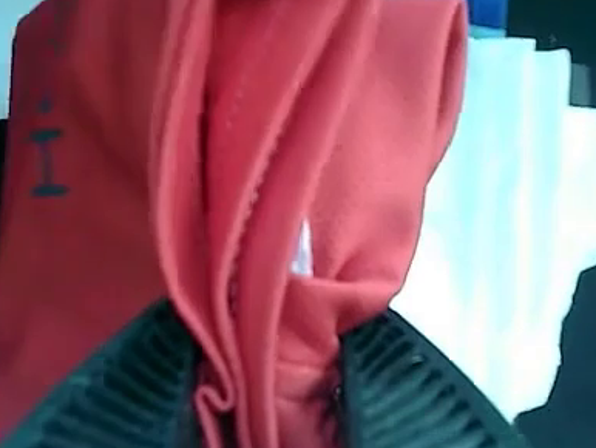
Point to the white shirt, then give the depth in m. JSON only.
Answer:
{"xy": [510, 220], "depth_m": 0.302}

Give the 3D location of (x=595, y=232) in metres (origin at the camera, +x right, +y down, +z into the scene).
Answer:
(0.135, 0.004, 0.322)

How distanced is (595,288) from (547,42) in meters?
0.12

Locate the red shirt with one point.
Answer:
[101, 220]

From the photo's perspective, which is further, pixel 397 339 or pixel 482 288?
pixel 482 288

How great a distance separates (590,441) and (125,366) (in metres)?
0.29

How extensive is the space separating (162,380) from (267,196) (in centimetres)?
3.2

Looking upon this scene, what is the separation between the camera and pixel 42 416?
0.09 meters

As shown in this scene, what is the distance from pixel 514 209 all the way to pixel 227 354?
0.726 feet

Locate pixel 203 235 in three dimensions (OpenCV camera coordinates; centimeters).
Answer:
(-1.5, 0.2, 11.4)

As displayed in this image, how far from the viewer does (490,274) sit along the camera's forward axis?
29.8 centimetres

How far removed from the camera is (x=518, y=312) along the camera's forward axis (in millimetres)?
299

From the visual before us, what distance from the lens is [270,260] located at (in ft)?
0.36

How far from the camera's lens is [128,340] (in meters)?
0.11

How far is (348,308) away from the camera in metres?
0.11

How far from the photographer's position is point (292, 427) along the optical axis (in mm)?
114

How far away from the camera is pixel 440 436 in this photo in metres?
0.09

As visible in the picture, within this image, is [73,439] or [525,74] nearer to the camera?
[73,439]
